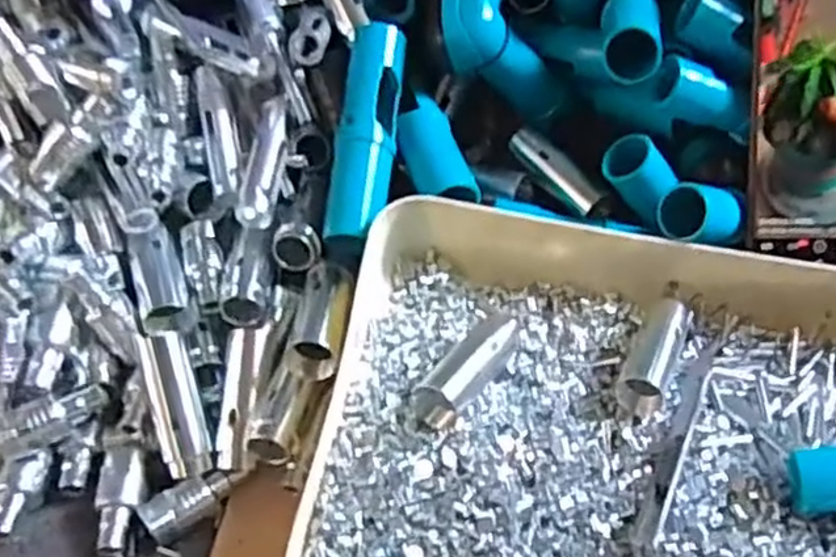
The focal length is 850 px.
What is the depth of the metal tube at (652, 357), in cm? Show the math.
Edges: (675, 297), (628, 416)
Physical span: about 6.5 cm
Apparent span = sqrt((675 - 628)^2 + (416 - 297)^2) = 128 px
Depth = focal length * physical span / apparent span = 850 * 6.5 / 128 = 43.2 cm
